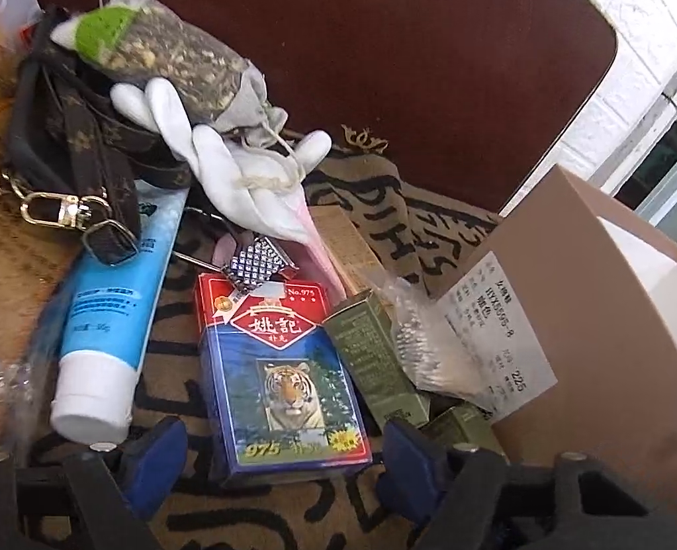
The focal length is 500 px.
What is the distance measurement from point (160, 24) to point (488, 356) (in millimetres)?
239

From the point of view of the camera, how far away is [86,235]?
156 mm

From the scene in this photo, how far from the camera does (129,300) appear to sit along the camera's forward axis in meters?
0.17

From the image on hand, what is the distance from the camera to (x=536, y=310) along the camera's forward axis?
0.23 metres

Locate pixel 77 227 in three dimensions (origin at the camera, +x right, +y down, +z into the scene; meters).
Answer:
(-0.091, -0.018, 0.156)

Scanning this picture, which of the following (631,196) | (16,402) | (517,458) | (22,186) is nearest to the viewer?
(16,402)

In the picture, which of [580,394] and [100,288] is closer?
[100,288]

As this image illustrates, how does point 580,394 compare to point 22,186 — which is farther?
point 580,394

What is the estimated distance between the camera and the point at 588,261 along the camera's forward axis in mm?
206

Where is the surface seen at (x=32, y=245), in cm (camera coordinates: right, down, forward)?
(-11.2, -1.2, 15.6)

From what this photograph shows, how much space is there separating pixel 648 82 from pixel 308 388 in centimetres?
58.9

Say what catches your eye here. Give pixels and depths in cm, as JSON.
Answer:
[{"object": "brown strap", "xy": [75, 156], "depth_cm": 16.2}, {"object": "herb pouch", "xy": [168, 51], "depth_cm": 20.8}, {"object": "white glove", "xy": [227, 169], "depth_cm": 22.2}, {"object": "blue tube", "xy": [109, 321], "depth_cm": 15.7}, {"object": "open cardboard box", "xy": [625, 355], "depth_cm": 18.5}]

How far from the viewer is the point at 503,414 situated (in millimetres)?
234

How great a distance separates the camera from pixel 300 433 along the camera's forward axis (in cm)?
17.7

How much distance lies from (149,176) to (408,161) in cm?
25.5

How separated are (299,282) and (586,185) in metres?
0.17

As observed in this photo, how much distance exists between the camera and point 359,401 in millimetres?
214

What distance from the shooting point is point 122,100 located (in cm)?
20.9
